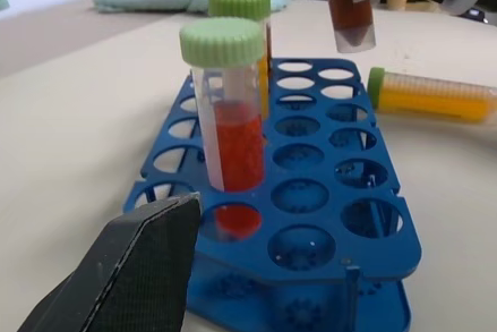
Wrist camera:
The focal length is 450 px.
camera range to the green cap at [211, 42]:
6.8 inches
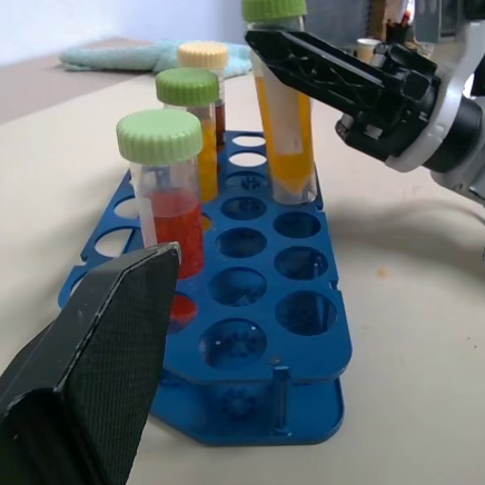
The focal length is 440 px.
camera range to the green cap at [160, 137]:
6.7 inches
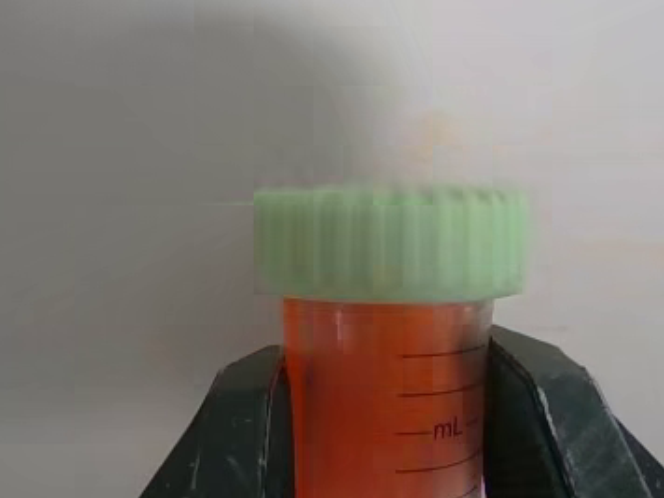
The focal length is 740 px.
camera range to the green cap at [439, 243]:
3.1 inches
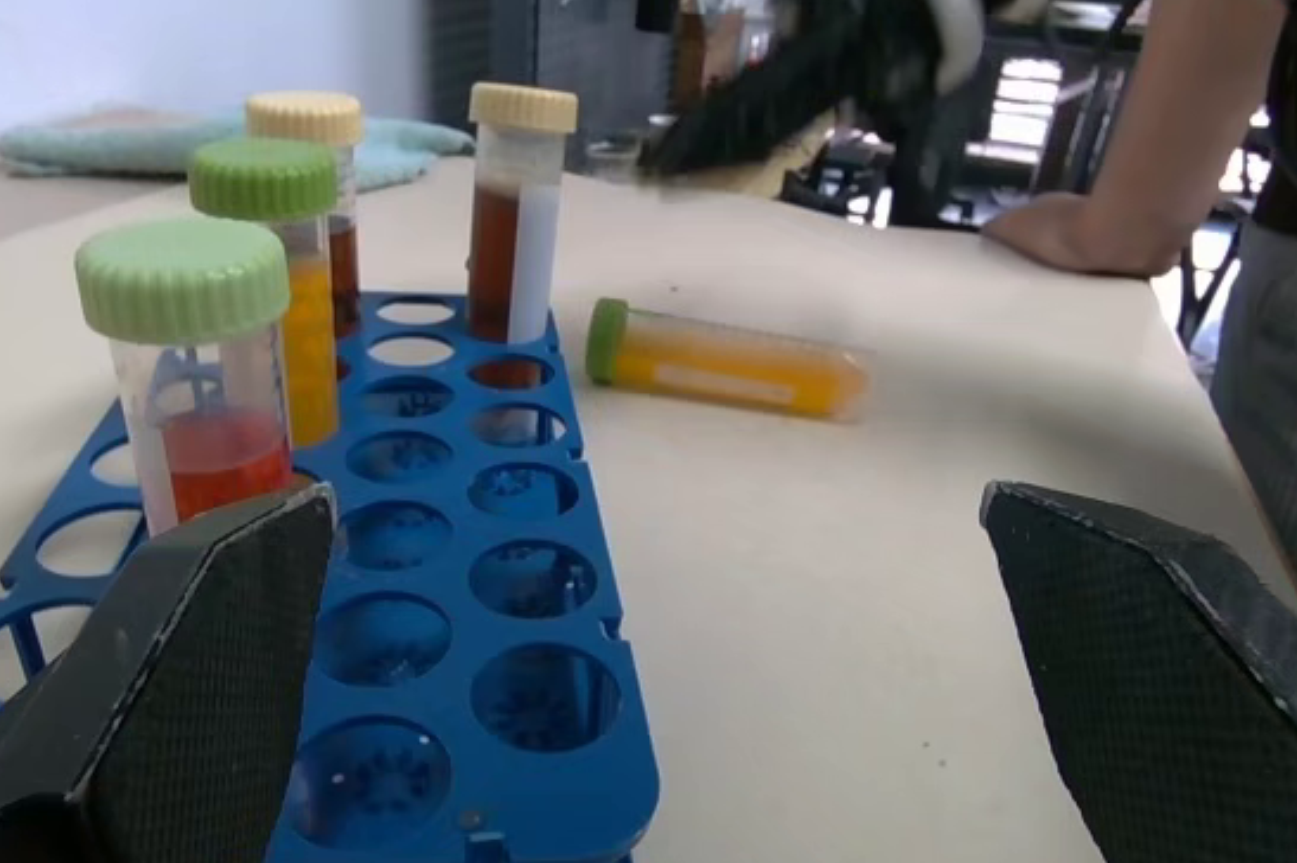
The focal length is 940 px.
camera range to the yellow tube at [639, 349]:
14.8 inches
